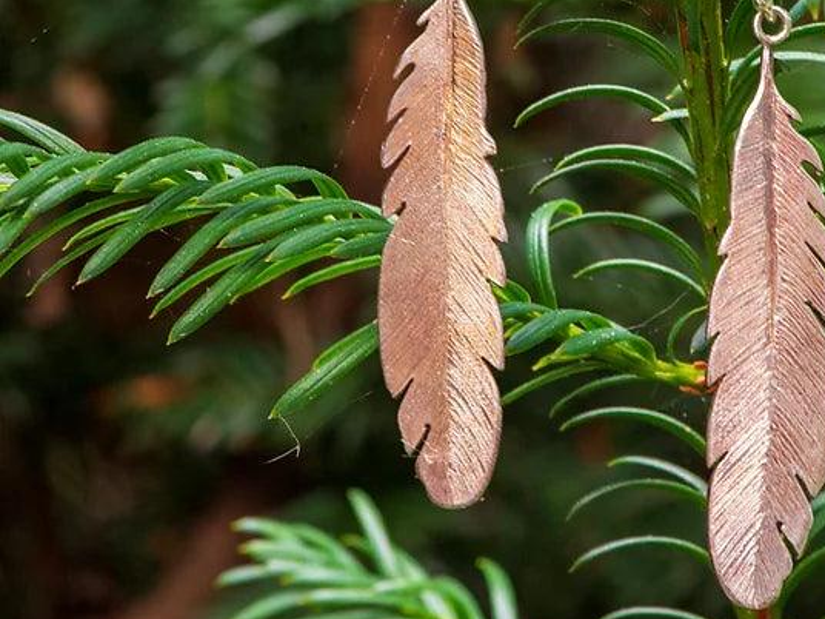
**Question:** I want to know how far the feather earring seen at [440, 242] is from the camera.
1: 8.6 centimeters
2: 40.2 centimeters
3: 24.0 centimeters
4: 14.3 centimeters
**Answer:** 3

